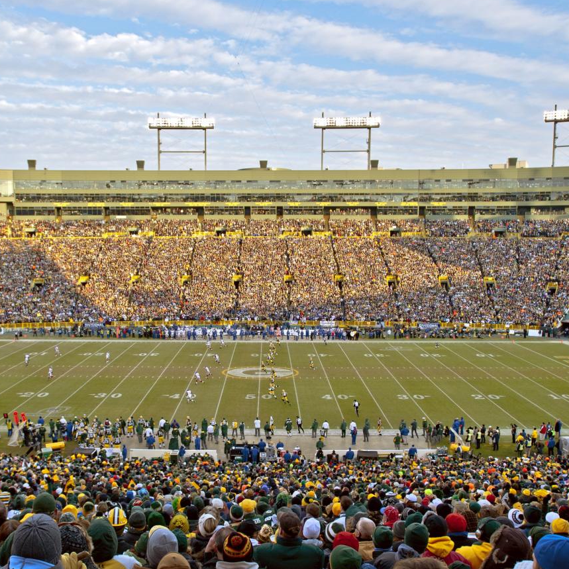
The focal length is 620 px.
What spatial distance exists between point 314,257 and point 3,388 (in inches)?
1529

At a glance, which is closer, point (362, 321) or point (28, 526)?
point (28, 526)

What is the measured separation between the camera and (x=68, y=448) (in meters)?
24.8

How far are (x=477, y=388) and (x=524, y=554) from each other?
31049 millimetres

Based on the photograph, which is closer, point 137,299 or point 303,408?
point 303,408

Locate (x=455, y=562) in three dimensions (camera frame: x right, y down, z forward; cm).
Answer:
(158, 258, 572)

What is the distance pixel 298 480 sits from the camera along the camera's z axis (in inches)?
647

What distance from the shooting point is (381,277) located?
202 feet

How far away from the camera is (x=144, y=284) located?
6019 cm

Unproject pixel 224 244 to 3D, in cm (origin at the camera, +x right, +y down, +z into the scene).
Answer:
(-668, -442, 6941)

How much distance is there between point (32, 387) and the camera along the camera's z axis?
33.6 m

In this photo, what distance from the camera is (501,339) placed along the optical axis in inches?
1989

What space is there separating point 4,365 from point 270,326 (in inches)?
859

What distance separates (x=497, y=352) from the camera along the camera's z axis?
147 feet

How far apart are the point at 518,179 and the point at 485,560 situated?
3235 inches

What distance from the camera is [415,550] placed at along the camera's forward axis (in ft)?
19.4

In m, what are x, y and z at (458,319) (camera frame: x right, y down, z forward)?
(15.13, 3.09, 54.45)

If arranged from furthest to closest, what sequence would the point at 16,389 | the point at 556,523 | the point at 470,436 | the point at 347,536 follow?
the point at 16,389
the point at 470,436
the point at 556,523
the point at 347,536

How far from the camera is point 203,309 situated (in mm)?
56066

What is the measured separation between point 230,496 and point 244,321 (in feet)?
135

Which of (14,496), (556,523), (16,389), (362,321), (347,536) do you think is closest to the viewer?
(347,536)

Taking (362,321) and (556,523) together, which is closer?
(556,523)

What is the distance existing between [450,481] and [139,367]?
2663 cm
